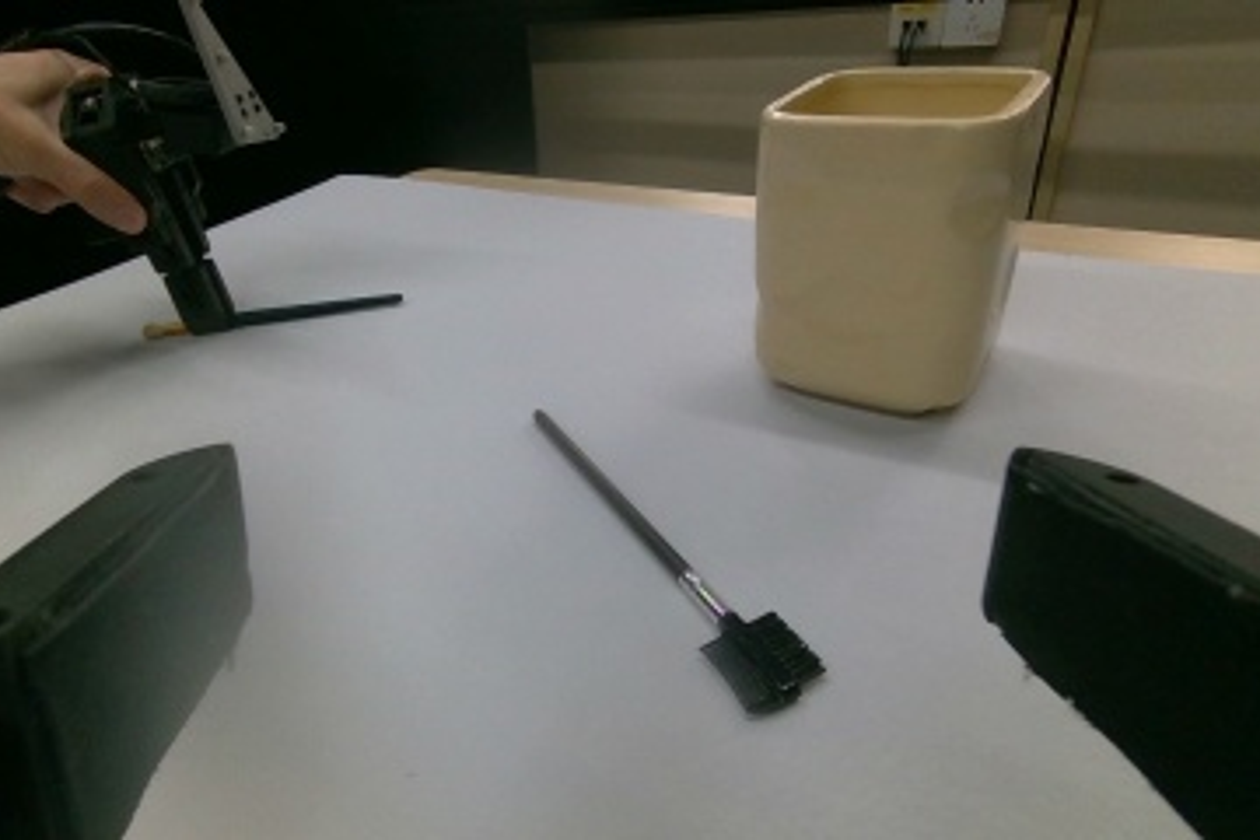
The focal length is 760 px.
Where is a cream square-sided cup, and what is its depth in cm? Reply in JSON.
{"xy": [894, 229], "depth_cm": 24.7}
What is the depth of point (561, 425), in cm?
31.5
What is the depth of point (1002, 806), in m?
0.166
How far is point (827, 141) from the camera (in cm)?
24.7
